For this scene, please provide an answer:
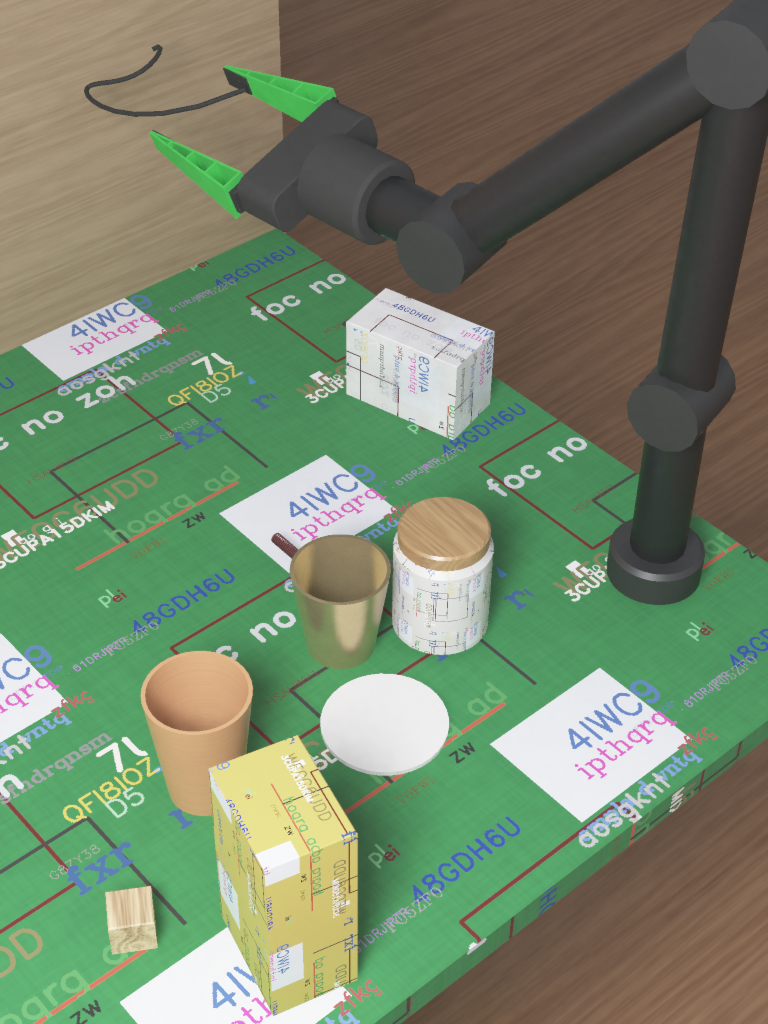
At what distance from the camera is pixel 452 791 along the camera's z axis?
4.225 feet

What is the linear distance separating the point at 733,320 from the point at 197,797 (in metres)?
1.747

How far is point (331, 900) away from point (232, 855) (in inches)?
2.77

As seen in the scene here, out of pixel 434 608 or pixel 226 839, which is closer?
pixel 226 839

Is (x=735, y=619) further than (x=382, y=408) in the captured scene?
No

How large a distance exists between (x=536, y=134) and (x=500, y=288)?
0.493m

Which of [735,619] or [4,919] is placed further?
[735,619]

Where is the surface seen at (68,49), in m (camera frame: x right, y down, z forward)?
(-0.278, -0.408, 1.536)

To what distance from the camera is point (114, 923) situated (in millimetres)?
1164

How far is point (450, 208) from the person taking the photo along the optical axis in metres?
1.268

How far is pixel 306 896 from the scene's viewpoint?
1.077 metres

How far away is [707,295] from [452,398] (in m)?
0.362

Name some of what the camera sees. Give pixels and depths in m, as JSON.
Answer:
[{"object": "box", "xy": [286, 873], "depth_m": 1.052}]

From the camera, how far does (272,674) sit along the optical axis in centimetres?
137.1

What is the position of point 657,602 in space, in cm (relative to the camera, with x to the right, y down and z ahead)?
(22.3, 7.4, 142.4)

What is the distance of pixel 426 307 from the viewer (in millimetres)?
1590

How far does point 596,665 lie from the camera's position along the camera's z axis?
138.2 centimetres

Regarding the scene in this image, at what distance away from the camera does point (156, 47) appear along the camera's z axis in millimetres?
1515
